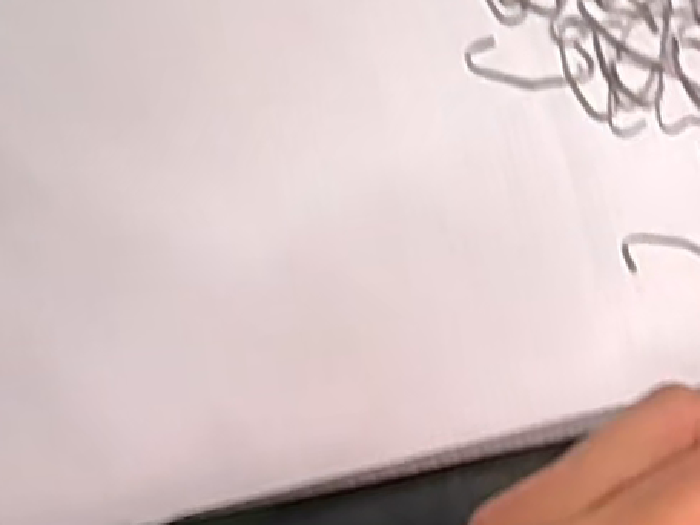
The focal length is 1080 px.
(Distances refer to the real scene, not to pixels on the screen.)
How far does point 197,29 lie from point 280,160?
54mm

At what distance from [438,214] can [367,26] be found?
0.069m

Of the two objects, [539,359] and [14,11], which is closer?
[539,359]

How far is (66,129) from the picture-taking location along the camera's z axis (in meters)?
0.380

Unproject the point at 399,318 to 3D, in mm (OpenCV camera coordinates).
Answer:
(17, 18, 360)

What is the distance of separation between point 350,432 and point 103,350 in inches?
3.43

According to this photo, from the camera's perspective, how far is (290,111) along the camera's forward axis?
373 millimetres

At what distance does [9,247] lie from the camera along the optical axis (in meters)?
0.380

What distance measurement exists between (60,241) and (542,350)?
0.166m

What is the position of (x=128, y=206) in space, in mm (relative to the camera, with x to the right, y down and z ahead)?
(-75, -19, 378)

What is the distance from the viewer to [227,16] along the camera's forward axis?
378 millimetres

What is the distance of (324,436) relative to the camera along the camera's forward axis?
36.0 cm

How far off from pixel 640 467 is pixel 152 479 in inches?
7.57

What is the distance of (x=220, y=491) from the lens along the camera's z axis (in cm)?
36.2

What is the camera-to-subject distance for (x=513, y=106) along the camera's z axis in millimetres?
356

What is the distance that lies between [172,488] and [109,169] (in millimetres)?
109

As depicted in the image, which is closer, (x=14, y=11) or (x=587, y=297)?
(x=587, y=297)

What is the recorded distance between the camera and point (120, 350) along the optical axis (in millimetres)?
373

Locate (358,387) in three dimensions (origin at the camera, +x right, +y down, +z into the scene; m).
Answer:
(0.003, 0.041, 0.360)

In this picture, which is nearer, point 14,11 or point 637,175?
point 637,175

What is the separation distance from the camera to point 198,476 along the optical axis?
1.193 feet
